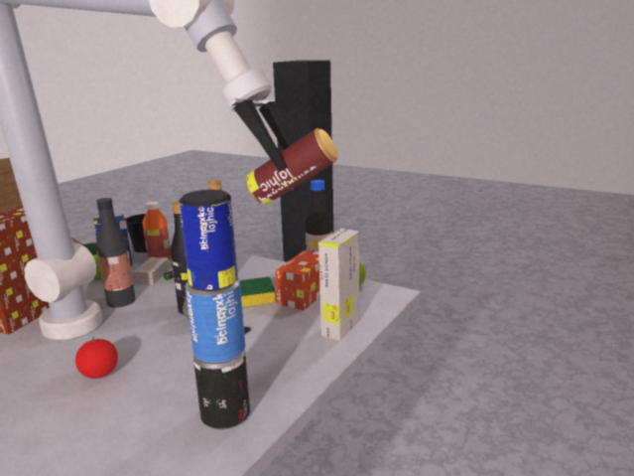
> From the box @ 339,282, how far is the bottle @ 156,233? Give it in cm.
60 cm
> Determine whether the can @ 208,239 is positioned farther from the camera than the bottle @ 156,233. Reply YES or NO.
NO
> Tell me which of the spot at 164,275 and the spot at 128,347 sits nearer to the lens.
The spot at 128,347
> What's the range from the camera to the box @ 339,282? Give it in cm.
97 cm
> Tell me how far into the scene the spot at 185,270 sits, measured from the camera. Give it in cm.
109 cm
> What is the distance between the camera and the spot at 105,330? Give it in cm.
107 cm
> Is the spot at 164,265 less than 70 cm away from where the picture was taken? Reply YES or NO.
NO
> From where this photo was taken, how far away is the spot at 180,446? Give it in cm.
76 cm
